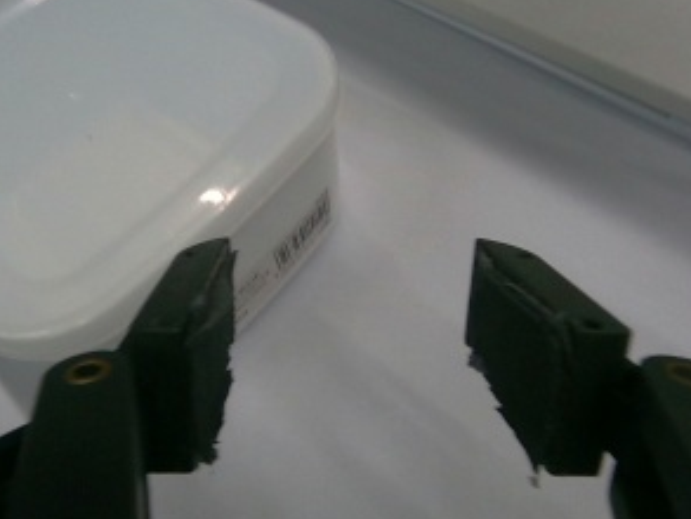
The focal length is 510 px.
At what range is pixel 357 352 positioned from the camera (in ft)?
0.527

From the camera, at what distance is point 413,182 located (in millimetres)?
190

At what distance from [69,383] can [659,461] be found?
0.071 metres

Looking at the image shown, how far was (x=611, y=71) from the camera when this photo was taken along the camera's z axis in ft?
0.630

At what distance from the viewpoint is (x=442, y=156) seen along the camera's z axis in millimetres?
195

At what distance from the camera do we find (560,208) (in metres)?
0.181

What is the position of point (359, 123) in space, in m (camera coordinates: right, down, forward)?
(0.005, -0.054, 0.205)

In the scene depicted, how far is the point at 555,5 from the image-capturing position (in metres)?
0.209

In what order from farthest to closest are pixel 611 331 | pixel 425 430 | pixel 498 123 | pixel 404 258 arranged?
1. pixel 498 123
2. pixel 404 258
3. pixel 425 430
4. pixel 611 331

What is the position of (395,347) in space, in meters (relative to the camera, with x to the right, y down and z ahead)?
(0.015, 0.027, 0.161)

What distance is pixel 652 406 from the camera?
6.4 cm

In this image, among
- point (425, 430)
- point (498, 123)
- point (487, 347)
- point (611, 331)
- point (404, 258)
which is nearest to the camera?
point (611, 331)

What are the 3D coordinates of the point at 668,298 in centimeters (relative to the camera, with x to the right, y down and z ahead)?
(9.8, 1.2, 16.3)

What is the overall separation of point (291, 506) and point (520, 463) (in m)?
0.063

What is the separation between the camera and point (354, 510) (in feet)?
0.457

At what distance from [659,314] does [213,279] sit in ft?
0.455

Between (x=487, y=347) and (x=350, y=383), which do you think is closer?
(x=487, y=347)

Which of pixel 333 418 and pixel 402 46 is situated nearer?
pixel 333 418

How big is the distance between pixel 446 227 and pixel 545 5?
106 millimetres

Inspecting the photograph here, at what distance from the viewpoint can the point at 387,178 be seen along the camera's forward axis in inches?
7.56

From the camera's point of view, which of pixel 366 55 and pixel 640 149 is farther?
pixel 366 55

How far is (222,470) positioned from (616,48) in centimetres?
20.0
